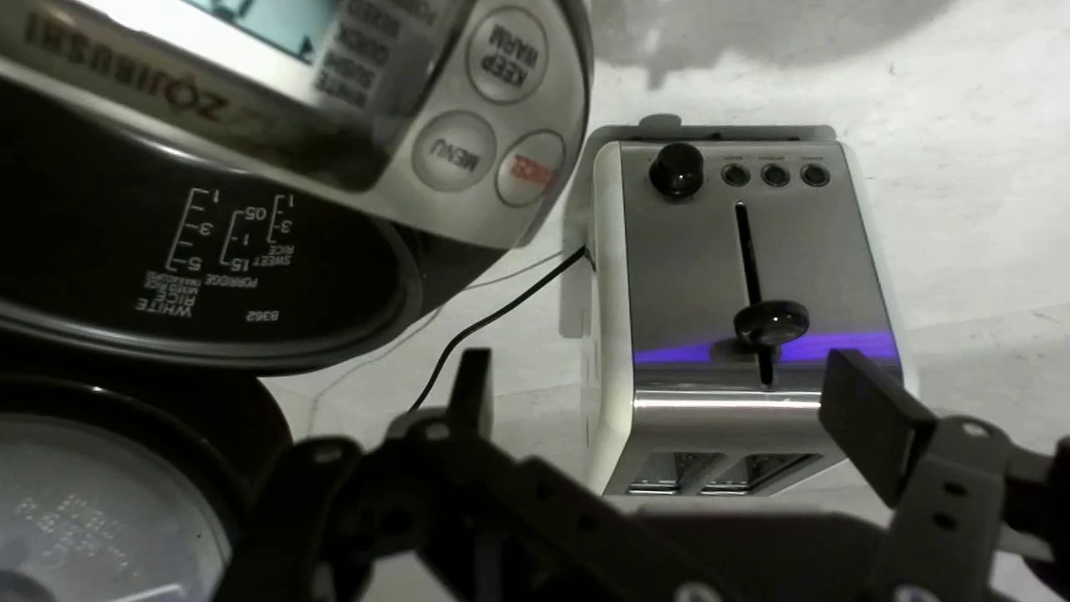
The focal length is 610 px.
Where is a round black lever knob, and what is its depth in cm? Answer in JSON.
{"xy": [771, 323], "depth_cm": 27.5}
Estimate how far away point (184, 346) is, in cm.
29.5
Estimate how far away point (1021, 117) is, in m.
0.365
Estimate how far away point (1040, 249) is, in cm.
48.9
